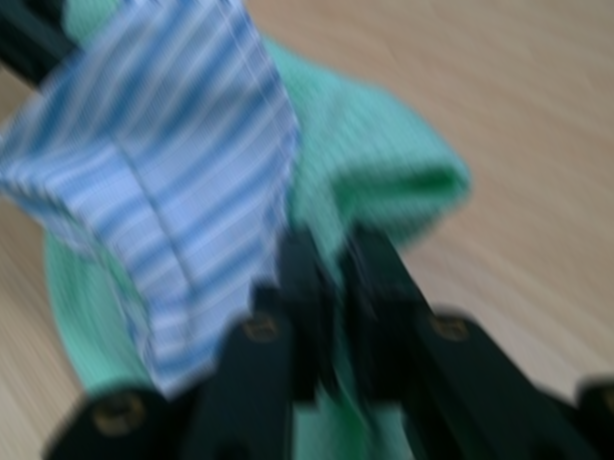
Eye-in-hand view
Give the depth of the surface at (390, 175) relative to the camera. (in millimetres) 93 mm
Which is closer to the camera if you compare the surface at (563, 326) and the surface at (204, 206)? the surface at (204, 206)
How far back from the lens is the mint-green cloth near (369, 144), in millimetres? 95 mm
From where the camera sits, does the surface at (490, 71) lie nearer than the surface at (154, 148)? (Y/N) N
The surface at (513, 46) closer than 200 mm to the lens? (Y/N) N
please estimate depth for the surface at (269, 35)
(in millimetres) 282 mm
